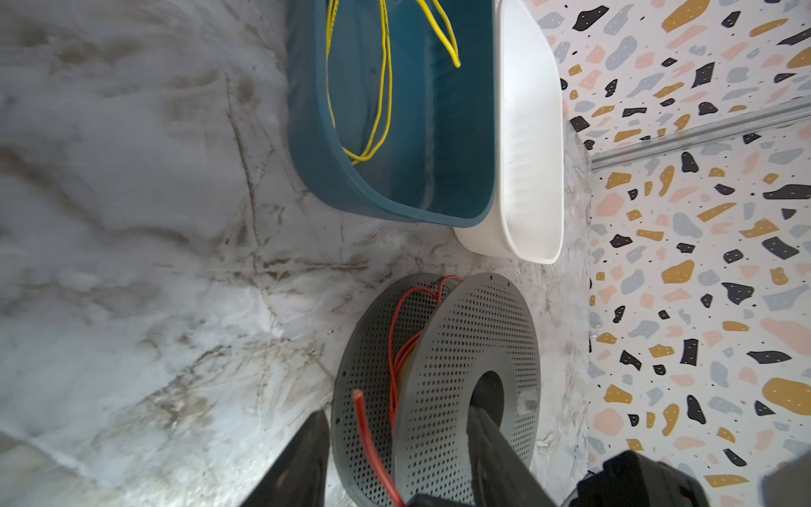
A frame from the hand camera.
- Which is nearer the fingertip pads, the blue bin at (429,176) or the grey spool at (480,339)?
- the grey spool
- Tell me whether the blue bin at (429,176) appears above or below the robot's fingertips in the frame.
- above
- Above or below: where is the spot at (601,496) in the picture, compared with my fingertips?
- below
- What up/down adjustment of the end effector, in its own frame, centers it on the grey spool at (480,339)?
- down 5.1 cm
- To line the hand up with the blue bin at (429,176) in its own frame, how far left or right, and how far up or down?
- right 3.1 cm, up 3.9 cm
